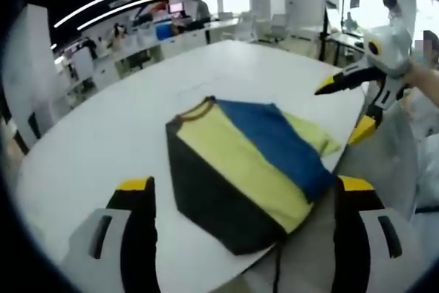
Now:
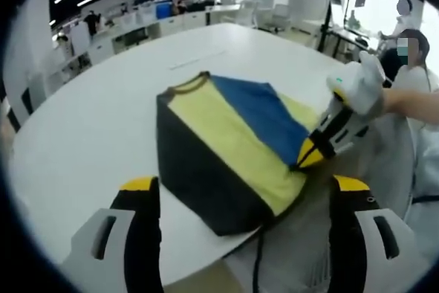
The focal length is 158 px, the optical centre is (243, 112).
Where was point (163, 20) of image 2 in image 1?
[163, 41]
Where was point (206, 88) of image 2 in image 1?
[213, 113]
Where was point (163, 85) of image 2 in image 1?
[171, 113]
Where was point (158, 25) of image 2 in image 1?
[159, 46]
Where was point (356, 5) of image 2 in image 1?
[352, 6]
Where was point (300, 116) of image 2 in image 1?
[306, 134]
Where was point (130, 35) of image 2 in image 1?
[132, 57]
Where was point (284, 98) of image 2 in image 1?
[290, 117]
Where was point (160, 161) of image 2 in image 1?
[175, 192]
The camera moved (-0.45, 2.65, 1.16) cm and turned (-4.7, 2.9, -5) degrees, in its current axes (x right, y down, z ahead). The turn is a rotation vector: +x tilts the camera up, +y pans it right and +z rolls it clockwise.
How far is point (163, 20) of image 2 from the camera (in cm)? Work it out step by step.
In image 1: (163, 41)
Lens distortion: too large to triangulate
Depth ~ 182.3 cm
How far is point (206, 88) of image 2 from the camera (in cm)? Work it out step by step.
In image 1: (213, 113)
Lens distortion: small
Corrected for the turn = (213, 113) rotated by (4.7, -2.9, 5) degrees = (205, 97)
Shift in y = 97 - 88 = 9 px, too small to triangulate
Depth ~ 45.3 cm
